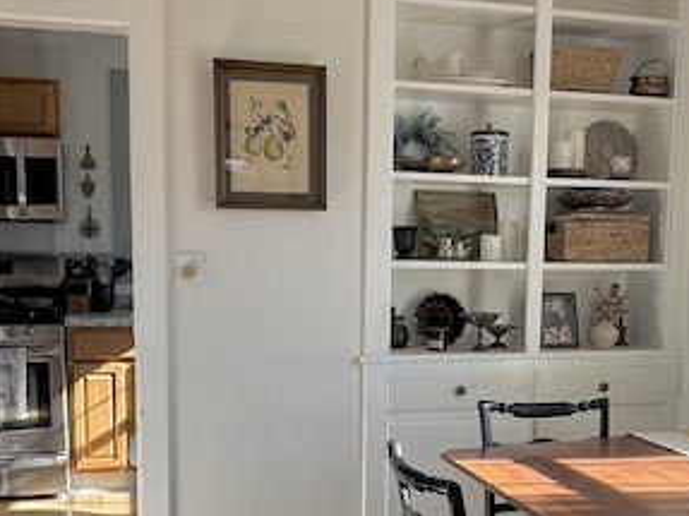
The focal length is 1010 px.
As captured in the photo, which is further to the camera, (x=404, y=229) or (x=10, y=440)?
(x=10, y=440)

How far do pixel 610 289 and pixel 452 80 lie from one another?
107 centimetres

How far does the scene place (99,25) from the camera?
335cm

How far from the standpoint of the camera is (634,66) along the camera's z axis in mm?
4088

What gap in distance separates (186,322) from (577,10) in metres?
1.94

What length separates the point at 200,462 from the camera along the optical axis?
3.46 metres

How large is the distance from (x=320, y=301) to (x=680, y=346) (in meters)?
1.43

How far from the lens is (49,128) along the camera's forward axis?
5536 mm

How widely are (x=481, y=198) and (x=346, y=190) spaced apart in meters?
0.66

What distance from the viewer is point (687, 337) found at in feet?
12.5

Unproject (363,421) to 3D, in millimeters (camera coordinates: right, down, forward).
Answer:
(69, 582, 3567)

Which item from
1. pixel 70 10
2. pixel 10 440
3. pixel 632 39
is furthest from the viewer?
pixel 10 440

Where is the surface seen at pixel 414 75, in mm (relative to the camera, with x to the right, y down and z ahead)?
(261, -661, 3820)

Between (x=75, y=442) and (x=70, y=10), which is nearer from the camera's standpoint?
(x=70, y=10)

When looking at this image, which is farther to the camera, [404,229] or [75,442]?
[75,442]

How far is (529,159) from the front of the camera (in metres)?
3.92

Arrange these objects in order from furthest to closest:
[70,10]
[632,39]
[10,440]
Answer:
[10,440] → [632,39] → [70,10]

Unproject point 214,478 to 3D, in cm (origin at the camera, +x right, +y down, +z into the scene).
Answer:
(-45, 77, 348)

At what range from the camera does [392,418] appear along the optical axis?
3.59 meters

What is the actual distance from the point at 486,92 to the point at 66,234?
3040mm

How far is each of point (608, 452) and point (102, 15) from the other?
204 cm

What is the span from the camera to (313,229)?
352 centimetres

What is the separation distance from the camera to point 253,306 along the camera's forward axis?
3.48m
